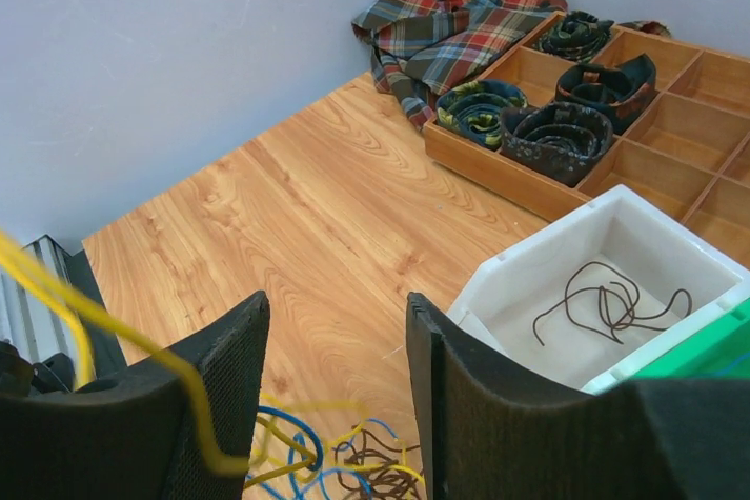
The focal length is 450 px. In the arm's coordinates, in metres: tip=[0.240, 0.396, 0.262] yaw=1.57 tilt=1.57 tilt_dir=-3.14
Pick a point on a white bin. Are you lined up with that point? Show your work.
White bin: pixel (615, 232)
Spot straight below the gripper: (410, 484)
Gap right in the picture ≈ 0.194 m
Gap up in the picture ≈ 0.177 m
Picture right, in the arm's axes = (cos(yaw), sin(yaw)) = (cos(1.57), sin(1.57)) = (0.001, 1.000)
Picture up, in the arm's axes = (-sin(yaw), cos(yaw)) = (-1.000, 0.001)
Move = gap right · picture right + gap up · picture up = 0.194 · (0.001, 1.000) + 0.177 · (-1.000, 0.001) = (-0.177, 0.194) m
Target = tip + move = (0.240, 0.396) + (-0.177, 0.194) = (0.063, 0.590) m
Distance to move = √((-0.177)² + 0.194²) = 0.263 m
Lined up (within 0.02 m)? 0.263 ≥ 0.02, so no
